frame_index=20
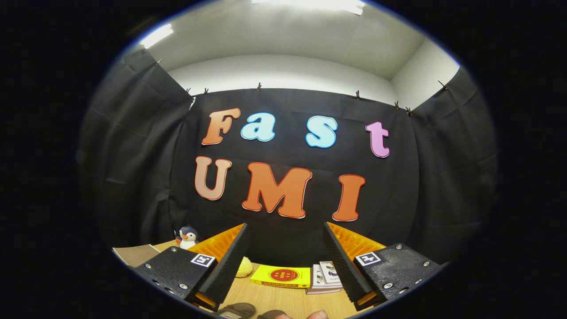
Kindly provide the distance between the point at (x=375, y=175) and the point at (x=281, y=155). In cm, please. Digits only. 60.0
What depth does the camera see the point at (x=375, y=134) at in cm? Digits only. 86.2
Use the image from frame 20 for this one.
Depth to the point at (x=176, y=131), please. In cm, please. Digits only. 104.4
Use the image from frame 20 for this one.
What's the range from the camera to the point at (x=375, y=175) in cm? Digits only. 78.5
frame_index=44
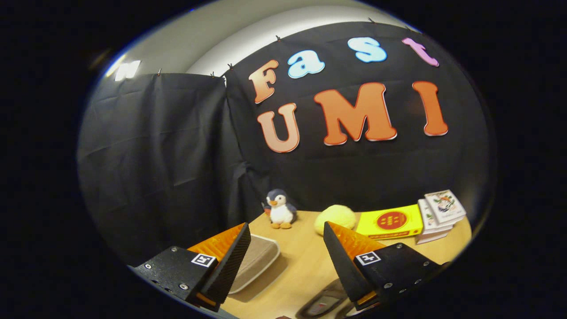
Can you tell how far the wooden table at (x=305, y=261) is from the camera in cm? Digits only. 40.1
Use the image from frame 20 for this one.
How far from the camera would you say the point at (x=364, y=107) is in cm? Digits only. 93.8
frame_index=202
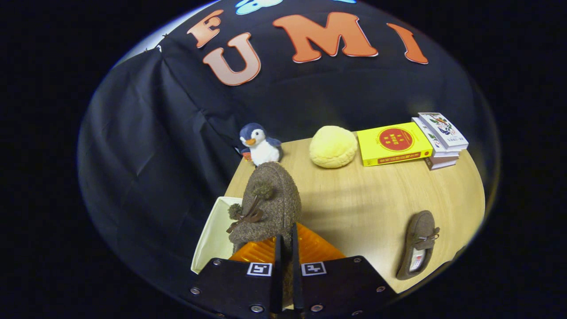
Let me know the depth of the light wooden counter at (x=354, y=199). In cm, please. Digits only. 38.8
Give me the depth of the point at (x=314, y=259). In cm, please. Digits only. 7.5
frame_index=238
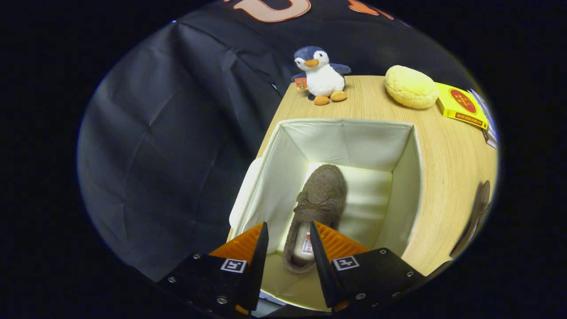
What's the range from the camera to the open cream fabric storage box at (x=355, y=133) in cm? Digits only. 17.5
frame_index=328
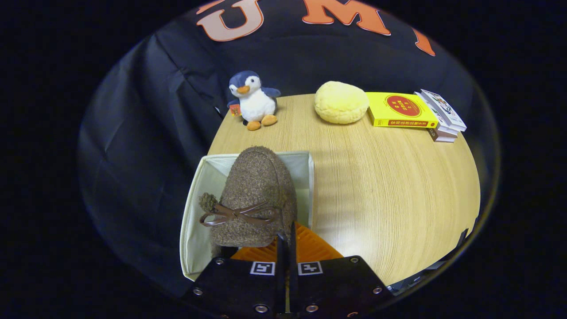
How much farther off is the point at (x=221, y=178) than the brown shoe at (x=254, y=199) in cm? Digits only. 14.3
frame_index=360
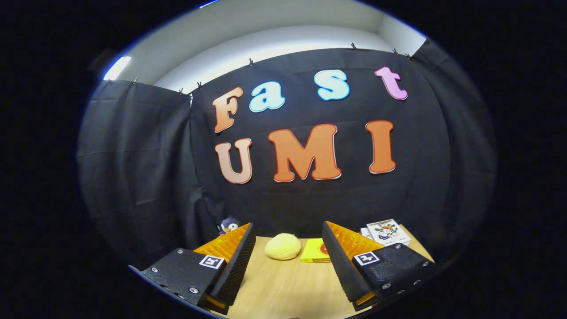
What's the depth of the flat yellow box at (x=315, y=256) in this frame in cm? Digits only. 48.7
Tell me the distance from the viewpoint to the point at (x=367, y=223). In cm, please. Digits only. 66.3
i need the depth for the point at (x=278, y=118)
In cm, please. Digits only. 80.4
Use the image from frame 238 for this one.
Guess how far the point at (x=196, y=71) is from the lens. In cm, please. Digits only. 48.8
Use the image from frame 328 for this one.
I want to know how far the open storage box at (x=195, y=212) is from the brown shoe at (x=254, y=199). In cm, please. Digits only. 15.0
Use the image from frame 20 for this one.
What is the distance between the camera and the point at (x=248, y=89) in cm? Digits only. 111.4
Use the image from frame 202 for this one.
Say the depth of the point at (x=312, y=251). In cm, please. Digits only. 8.5
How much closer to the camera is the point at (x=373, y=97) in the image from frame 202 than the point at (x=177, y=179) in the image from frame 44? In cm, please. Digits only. 28.8
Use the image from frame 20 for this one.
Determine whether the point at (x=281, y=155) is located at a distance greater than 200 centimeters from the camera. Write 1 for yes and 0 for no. 0
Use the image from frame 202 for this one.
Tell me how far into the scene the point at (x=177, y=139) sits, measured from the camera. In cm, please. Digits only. 73.2
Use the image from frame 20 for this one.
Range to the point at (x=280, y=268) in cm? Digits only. 54.8
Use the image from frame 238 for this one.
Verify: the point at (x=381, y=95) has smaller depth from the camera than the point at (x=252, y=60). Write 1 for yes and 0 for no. 1
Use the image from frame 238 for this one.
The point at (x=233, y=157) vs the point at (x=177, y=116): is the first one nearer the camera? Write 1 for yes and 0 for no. 0
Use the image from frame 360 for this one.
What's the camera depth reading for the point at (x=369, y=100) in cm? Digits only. 62.9
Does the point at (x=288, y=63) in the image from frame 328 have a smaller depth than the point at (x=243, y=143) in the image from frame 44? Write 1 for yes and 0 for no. 1
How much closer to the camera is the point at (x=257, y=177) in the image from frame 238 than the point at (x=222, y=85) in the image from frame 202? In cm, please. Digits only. 44.9
